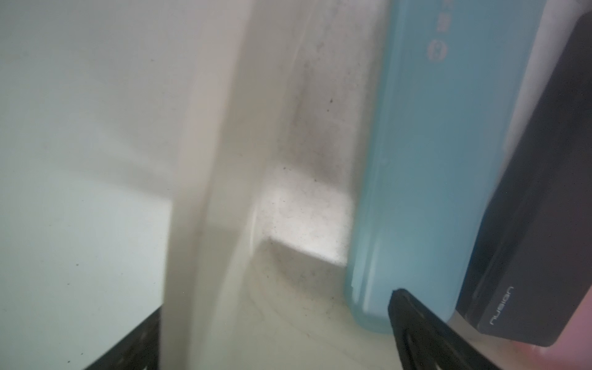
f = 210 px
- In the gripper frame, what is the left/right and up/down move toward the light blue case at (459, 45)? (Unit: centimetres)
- You'd move 9.3 cm to the right and 10.0 cm up.
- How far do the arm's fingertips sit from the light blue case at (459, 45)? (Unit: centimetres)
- 15.5 cm in a straight line.
